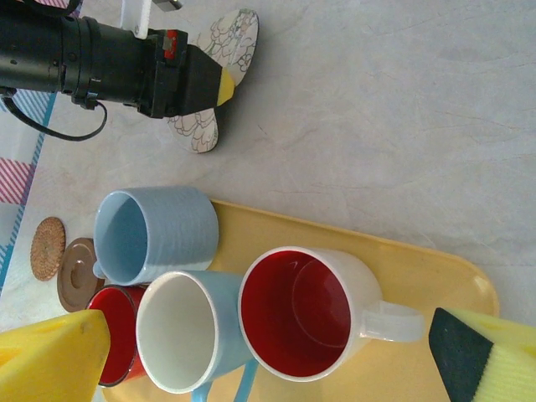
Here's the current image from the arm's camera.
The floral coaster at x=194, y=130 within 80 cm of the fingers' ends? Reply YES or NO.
YES
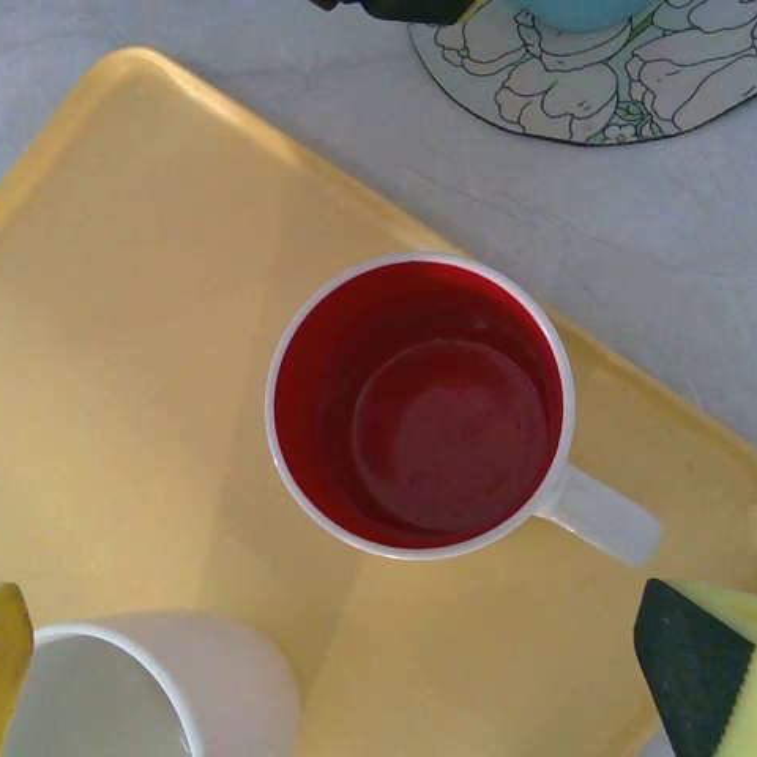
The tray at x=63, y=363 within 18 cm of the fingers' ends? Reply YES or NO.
NO
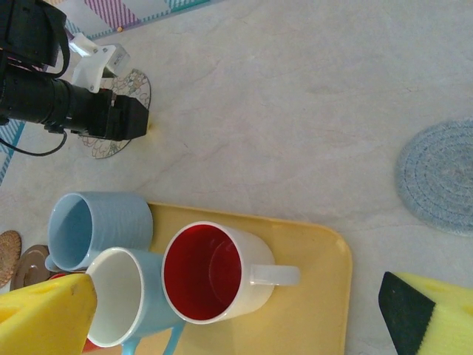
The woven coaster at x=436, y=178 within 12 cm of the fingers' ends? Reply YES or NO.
NO
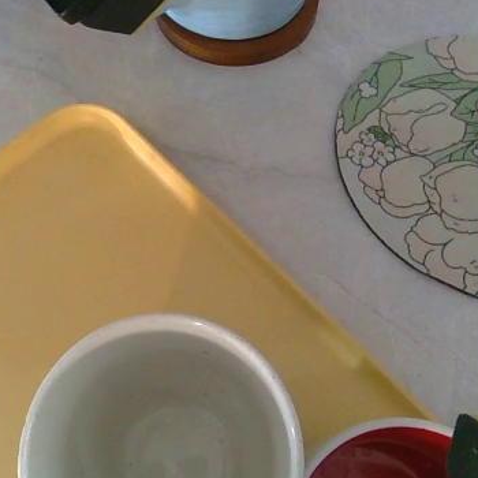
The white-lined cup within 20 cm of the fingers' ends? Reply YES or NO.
YES
